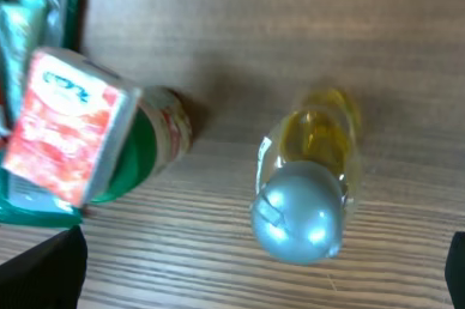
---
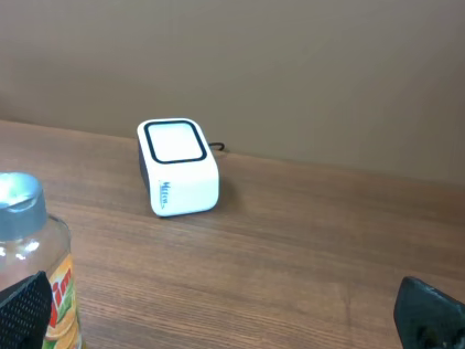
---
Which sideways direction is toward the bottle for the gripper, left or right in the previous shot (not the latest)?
right

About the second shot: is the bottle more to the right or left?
left

